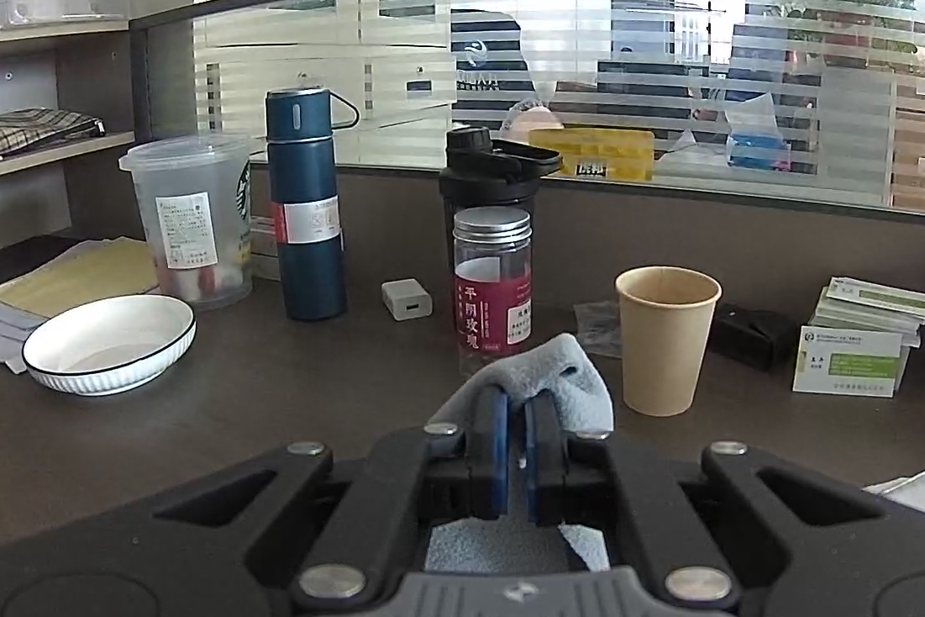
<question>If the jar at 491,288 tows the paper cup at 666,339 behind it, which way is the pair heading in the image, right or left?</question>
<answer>left</answer>
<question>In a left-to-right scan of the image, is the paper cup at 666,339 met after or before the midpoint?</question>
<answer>after</answer>
